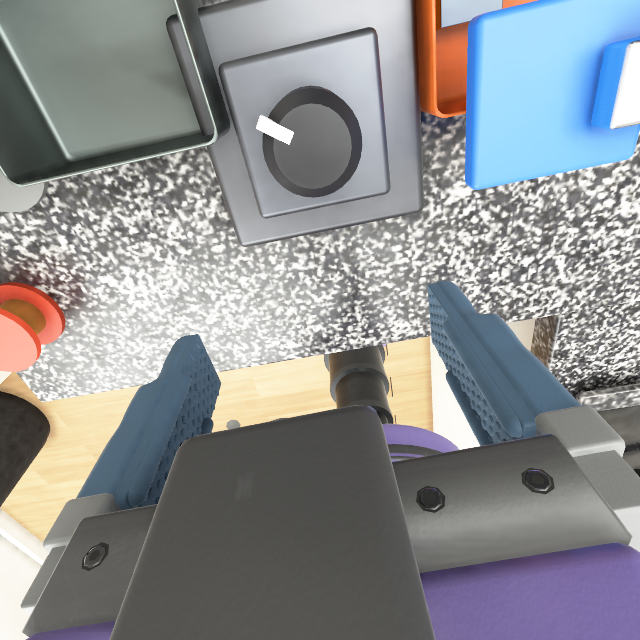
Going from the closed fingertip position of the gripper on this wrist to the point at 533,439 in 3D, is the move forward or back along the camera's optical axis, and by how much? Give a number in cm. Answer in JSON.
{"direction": "back", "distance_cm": 9.0}

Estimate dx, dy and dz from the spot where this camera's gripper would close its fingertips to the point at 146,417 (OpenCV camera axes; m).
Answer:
(-0.052, 0.023, -0.045)

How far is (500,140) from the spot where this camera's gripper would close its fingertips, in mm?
194

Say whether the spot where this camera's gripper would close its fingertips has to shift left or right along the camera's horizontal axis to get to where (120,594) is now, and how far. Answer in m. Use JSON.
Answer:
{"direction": "left", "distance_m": 0.032}

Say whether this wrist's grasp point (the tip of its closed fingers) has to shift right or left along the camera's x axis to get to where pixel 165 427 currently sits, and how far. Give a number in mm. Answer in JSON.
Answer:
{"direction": "left", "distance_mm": 45}

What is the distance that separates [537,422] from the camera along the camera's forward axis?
8.2cm

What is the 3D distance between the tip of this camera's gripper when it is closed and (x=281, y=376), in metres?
1.687

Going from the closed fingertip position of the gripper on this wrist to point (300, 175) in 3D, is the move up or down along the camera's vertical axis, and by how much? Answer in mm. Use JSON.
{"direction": "up", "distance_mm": 107}

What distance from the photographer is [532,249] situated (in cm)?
44.6

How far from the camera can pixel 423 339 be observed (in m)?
1.711

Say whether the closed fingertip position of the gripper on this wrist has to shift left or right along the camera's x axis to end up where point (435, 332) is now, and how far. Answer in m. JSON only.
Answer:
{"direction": "right", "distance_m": 0.047}

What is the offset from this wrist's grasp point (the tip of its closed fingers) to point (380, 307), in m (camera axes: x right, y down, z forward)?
(0.080, -0.023, 0.327)

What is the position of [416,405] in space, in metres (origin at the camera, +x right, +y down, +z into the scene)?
(0.506, 0.449, 1.951)

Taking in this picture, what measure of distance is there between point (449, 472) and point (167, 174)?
0.410 metres

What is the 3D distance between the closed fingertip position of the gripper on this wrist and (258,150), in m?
0.212

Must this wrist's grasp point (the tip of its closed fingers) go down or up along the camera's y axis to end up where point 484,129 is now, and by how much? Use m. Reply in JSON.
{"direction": "up", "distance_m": 0.130}

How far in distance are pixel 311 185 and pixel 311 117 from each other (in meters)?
0.042

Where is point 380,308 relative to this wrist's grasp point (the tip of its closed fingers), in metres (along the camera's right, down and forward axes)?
(0.080, -0.022, 0.328)

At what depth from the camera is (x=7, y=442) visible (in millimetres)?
1690

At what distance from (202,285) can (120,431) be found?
14.48 inches
